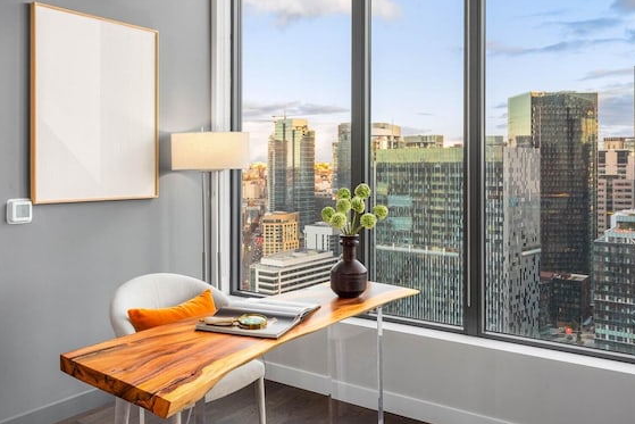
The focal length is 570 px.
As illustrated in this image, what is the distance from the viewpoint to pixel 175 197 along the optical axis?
3.47 meters

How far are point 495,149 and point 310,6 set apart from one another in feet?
4.87

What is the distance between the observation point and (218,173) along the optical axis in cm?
373

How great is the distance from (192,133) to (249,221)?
84 centimetres

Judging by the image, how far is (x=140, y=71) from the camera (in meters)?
3.20

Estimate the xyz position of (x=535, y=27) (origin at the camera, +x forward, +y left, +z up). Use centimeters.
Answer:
(268, -103, 87)

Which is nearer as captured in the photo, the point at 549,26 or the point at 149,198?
the point at 549,26

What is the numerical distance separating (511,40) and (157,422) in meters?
2.33

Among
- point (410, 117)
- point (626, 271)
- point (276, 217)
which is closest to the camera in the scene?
point (626, 271)

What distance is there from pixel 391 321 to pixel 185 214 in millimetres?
1420

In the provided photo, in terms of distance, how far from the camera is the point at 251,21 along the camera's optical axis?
3.74 metres

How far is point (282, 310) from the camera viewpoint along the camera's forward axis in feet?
6.85

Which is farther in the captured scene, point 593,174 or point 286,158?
point 286,158

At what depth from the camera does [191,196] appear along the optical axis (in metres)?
3.58

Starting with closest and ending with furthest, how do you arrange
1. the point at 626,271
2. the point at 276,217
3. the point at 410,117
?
the point at 626,271
the point at 410,117
the point at 276,217

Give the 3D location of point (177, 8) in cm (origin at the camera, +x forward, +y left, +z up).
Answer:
(345, 85, 123)

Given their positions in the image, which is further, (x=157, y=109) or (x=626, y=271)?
(x=157, y=109)

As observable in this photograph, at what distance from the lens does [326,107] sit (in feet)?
11.2

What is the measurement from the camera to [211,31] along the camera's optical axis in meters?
3.66

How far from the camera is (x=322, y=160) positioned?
3.44m

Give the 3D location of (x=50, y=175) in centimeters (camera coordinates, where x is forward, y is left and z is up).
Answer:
(280, 131, 18)

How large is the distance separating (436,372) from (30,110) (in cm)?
236

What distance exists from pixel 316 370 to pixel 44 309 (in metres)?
1.50
